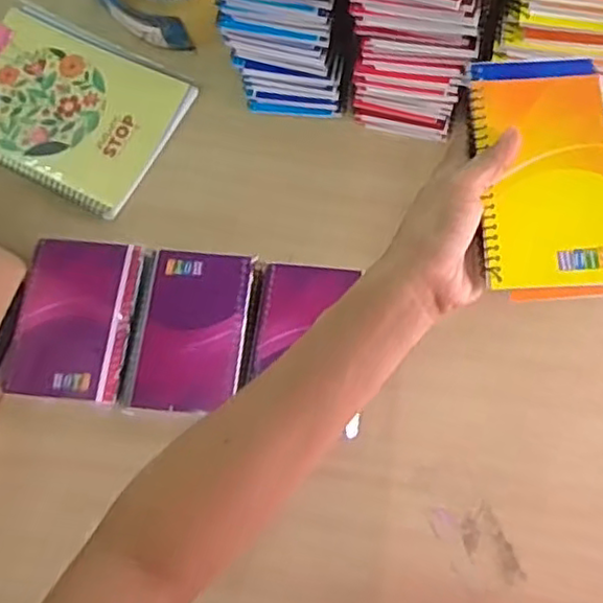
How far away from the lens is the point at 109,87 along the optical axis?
716 mm

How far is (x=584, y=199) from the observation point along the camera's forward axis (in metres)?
0.393

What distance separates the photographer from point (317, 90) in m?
0.639

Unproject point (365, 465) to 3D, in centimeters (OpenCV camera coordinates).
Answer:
(5.7, 13.6, 60.4)

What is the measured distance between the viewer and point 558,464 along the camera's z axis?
1.907 feet

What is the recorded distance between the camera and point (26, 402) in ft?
2.213

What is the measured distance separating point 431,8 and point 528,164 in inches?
5.44

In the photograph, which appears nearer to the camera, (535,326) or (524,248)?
(524,248)

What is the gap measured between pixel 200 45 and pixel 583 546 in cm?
59.3

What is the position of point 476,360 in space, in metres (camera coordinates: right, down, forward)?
(0.154, 0.049, 0.597)

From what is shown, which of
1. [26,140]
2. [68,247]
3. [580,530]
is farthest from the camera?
[26,140]

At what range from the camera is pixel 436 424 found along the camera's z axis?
1.971 ft

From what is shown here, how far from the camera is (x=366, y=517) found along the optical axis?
600 mm

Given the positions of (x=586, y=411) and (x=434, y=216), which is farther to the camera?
(x=586, y=411)

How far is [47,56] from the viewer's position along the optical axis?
0.734 metres

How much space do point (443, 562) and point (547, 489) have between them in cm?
10.4

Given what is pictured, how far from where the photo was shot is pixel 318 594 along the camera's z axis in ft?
1.944

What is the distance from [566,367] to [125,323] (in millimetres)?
380

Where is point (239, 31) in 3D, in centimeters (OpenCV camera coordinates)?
(-5.1, -23.2, 57.5)

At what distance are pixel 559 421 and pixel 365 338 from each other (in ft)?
0.923

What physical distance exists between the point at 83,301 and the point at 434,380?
0.319 metres

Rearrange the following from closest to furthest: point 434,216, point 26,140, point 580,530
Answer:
point 434,216
point 580,530
point 26,140
